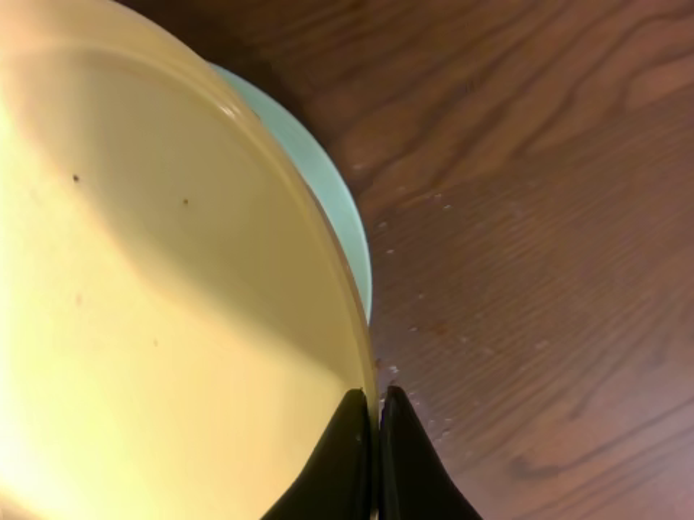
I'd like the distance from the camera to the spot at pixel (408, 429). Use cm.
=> That's 7.4 centimetres.
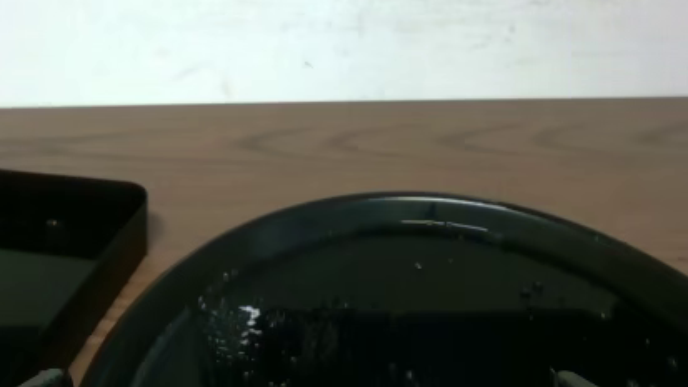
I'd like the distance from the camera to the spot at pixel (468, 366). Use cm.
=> That's 29.8 centimetres.
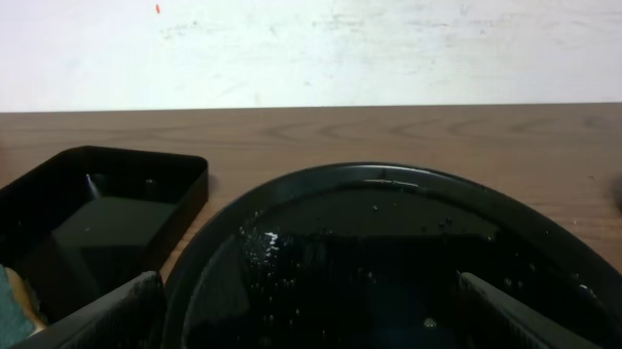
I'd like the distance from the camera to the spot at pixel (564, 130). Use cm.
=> That's 52.3 centimetres.
